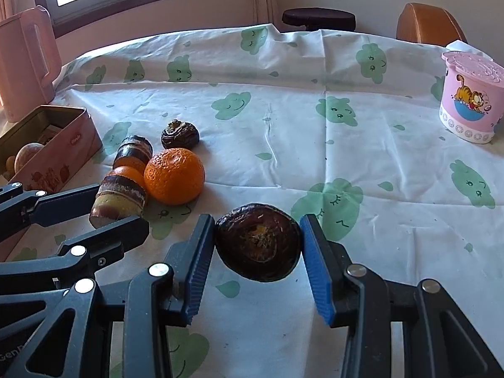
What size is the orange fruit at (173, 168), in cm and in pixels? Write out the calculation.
True size ≈ 4.3 cm
Edges: (171, 148), (178, 205)
Apparent size = sqrt((178 - 171)^2 + (205 - 148)^2) = 57 px
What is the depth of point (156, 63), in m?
0.382
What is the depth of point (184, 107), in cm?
30.9
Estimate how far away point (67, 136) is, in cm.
21.3
